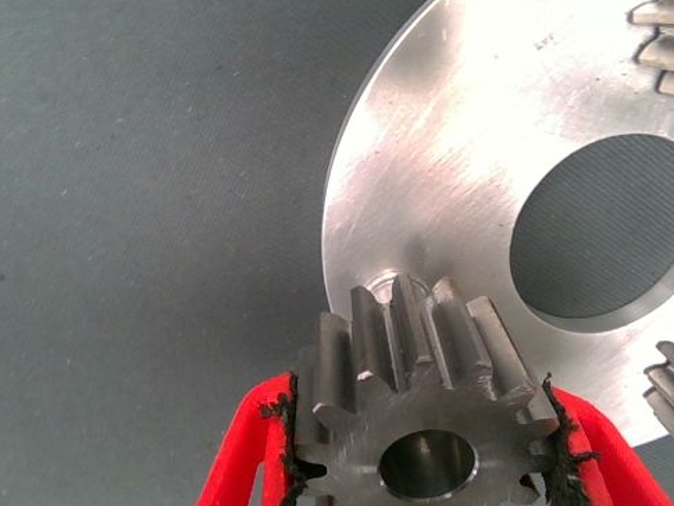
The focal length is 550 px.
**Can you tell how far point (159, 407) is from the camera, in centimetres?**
Approximately 14.8 cm.

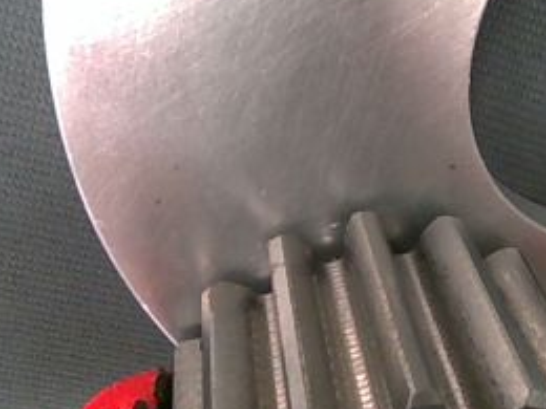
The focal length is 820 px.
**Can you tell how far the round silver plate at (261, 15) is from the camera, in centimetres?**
Approximately 8.1 cm.

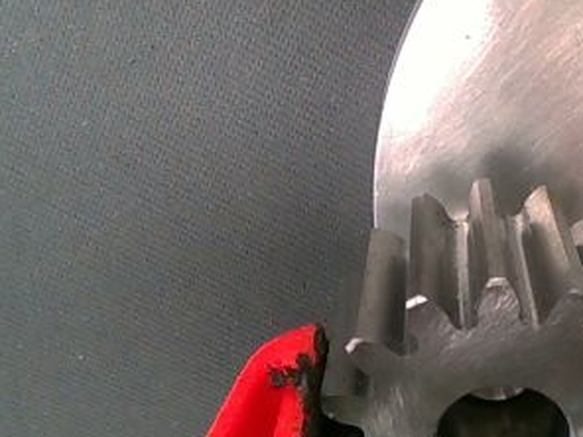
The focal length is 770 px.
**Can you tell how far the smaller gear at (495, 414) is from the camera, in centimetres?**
Approximately 9.1 cm.

